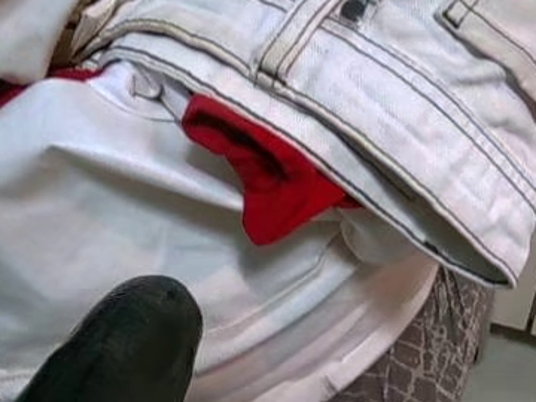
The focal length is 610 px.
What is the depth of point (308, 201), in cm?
21.6
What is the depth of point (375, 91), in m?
0.204
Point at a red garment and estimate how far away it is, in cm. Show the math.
Position in the image: (265, 176)
Edges: (184, 117), (305, 222)
Span in pixels = sqrt((305 - 184)^2 + (222 - 117)^2) = 160 px
True span ≈ 5.4 cm
Distance from the camera = focal length * true span / span in pixels = 610 * 5.4 / 160 = 20.6 cm
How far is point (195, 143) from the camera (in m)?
0.219
